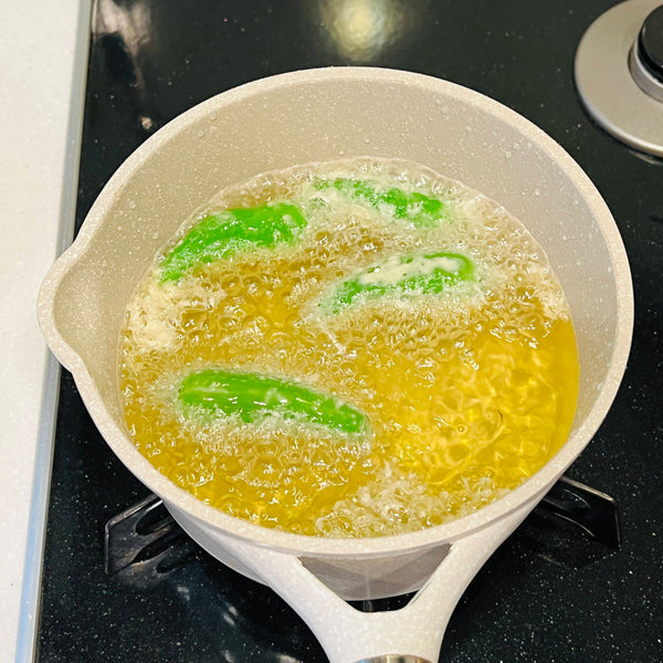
Which lies at a shorter distance from the camera: the pot rim or the surface at column 296, row 377?

The pot rim is closer to the camera.

depth from camera for the green chili pepper near column 265, row 399

Looks like 49.0 centimetres.

Please tell me the depth of the surface at column 244, row 469 as seen from the camera.

48.5 centimetres or so.

Estimate depth: the surface at column 641, row 392.

Maybe 54.5 centimetres.

The surface at column 371, row 156 is how far from the camera?

I'd say 54.4 centimetres.

From the surface at column 641, row 392, how far is the pot rim near column 347, row 544?

About 17.2 centimetres, straight-line.

what is distance between the surface at column 296, row 377 and the green chili pepper near column 265, row 399

Estimated: 1.7 centimetres.

